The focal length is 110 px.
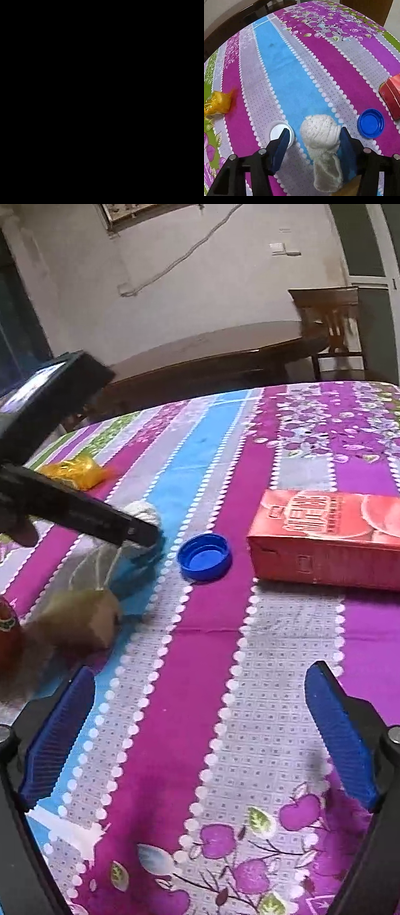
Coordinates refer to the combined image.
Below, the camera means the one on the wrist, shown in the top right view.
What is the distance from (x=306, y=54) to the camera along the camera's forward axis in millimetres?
184

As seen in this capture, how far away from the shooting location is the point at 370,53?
0.17 m

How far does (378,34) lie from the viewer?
0.19m

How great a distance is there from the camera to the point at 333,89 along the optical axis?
15.0cm

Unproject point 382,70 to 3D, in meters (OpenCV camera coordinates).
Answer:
(0.142, -0.054, 0.148)

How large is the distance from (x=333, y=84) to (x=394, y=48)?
0.20 meters

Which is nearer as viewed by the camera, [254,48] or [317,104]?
[317,104]

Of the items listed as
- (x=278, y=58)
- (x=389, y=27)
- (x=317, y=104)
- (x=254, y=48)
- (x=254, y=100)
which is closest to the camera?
(x=317, y=104)

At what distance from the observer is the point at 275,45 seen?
214 mm

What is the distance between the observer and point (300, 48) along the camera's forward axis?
19.5 centimetres

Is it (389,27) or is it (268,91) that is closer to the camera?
(268,91)

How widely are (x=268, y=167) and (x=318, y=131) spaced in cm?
5.8

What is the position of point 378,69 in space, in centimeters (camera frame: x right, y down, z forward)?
(13.4, -5.4, 15.0)

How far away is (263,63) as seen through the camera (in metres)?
0.20

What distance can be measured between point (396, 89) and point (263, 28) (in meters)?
0.35

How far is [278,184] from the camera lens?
11.3 centimetres

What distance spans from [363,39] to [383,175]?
26.0 cm

